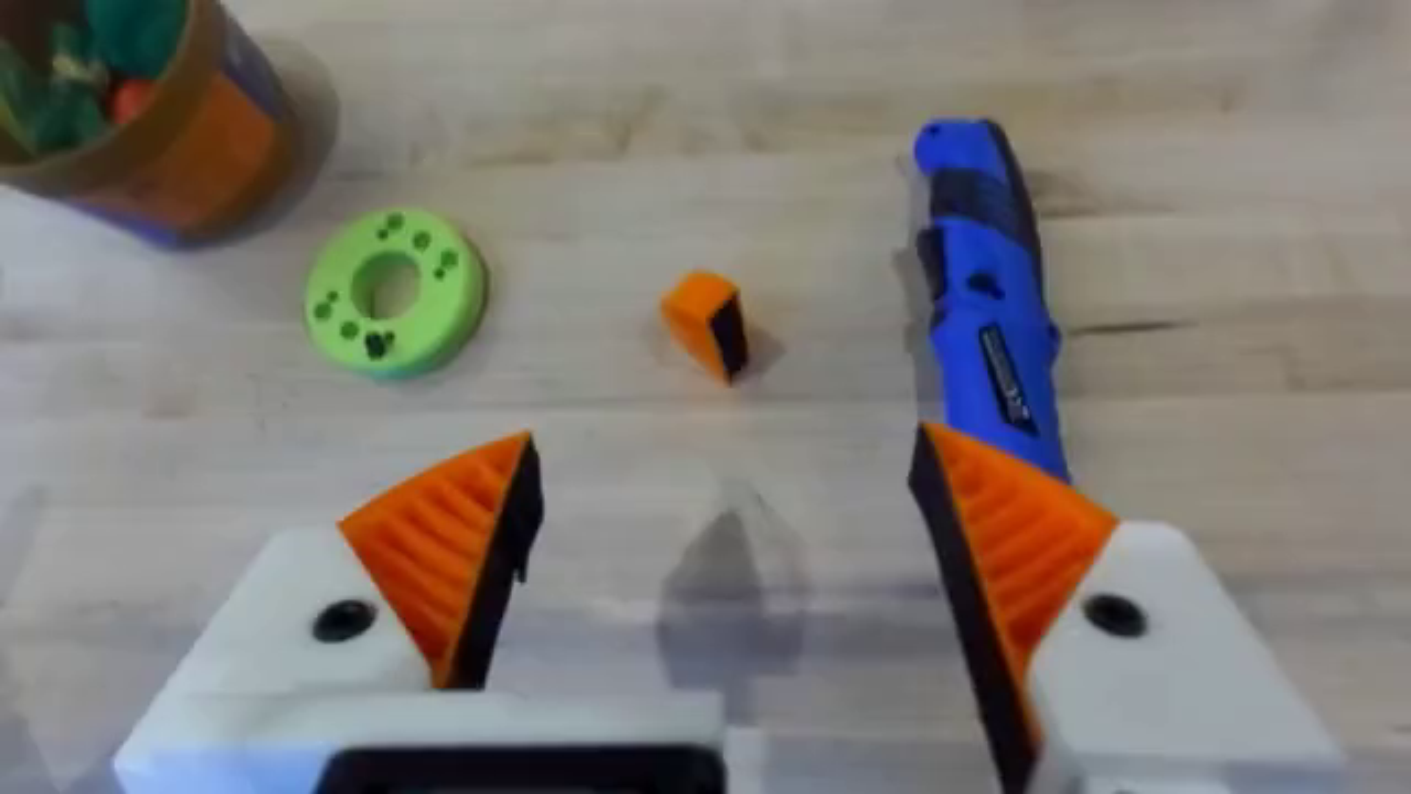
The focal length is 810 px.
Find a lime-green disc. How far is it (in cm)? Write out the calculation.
Location: (393, 349)
Edge pixels: (330, 359), (458, 231)
Span in the image = sqrt((458 - 330)**2 + (359 - 231)**2) = 181 px
Real span ~ 9.0 cm
Depth = focal length * real span / span in the image = 810 * 9.0 / 181 = 40.3 cm
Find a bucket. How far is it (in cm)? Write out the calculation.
Location: (184, 168)
Edge pixels: (91, 212), (269, 68)
Span in the image = sqrt((269 - 91)**2 + (212 - 68)**2) = 229 px
Real span ~ 11.2 cm
Depth = focal length * real span / span in the image = 810 * 11.2 / 229 = 39.6 cm
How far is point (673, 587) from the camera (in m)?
0.374
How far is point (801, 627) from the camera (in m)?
0.364
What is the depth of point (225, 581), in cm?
39.7
